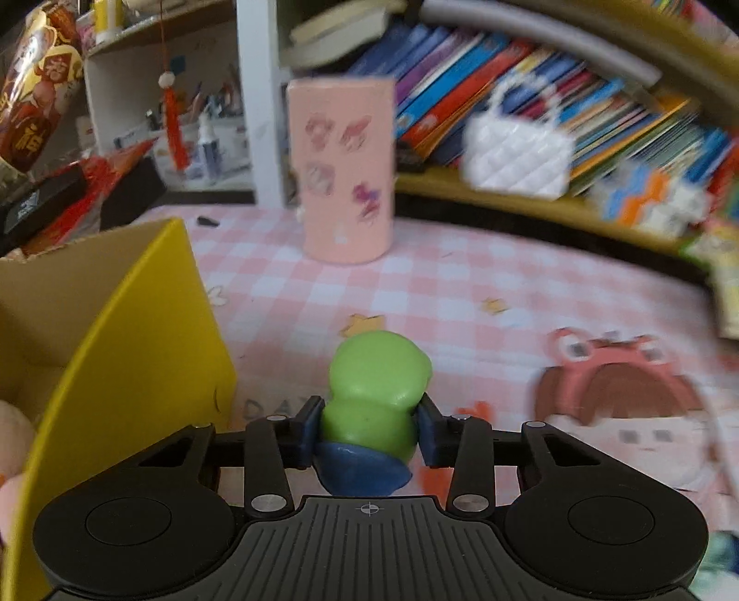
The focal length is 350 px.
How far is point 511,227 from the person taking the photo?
378mm

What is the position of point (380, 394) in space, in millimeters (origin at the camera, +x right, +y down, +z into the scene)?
(3, 29, 129)

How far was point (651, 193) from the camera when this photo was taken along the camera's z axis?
302 millimetres

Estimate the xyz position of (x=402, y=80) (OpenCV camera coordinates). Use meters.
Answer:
(0.036, -0.290, 0.347)

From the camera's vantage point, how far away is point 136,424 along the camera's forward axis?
98mm

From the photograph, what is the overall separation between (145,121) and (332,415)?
729 mm

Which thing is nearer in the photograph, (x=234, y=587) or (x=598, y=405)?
(x=234, y=587)

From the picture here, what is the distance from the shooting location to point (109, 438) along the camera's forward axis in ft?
0.266

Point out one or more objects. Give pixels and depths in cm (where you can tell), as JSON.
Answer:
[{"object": "pink cylinder holder", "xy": [344, 171], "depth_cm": 25.1}, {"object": "yellow cardboard box", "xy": [139, 352], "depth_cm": 10.4}, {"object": "pink plush", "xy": [12, 444]}]

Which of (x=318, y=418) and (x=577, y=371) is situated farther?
(x=577, y=371)

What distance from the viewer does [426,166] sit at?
406 millimetres

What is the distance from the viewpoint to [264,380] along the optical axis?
0.708ft

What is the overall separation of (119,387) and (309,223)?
232 millimetres

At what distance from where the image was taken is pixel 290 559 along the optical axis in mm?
45

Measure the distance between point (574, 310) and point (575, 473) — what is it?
0.256 meters

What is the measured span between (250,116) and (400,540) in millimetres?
413

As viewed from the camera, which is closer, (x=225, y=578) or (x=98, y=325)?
(x=225, y=578)

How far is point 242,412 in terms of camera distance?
7.72 inches
